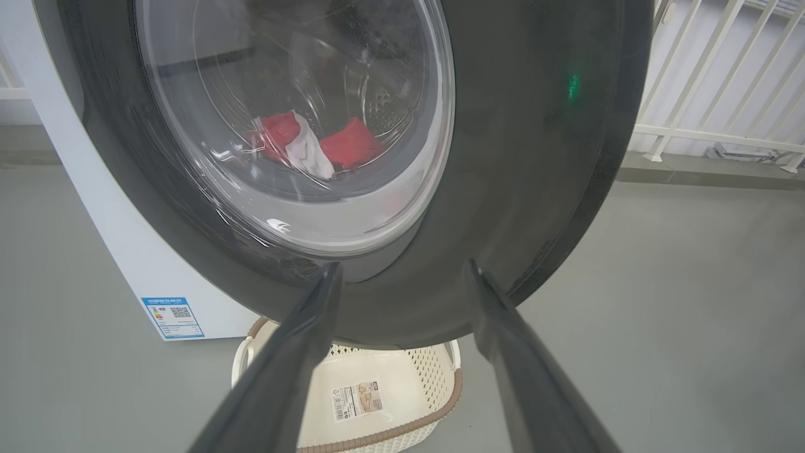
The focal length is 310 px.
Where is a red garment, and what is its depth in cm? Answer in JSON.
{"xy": [350, 146], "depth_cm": 45.8}
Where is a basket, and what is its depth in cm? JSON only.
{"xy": [415, 375], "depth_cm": 53.7}
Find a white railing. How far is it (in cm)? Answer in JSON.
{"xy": [725, 80], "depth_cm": 117.9}
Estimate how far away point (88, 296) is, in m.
0.62
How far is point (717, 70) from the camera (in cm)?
115.4
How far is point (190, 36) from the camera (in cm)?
31.8
